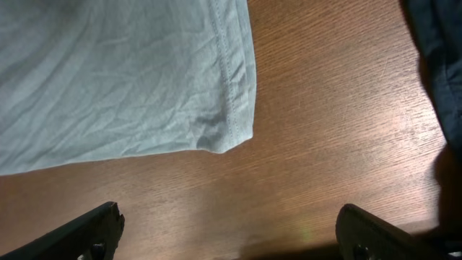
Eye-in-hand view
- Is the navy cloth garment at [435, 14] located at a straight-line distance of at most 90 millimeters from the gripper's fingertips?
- nope
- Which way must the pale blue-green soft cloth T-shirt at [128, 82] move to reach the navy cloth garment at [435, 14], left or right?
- right
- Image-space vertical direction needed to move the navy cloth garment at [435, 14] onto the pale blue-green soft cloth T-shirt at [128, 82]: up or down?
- down
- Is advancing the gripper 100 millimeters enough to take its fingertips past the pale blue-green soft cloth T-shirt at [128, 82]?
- nope
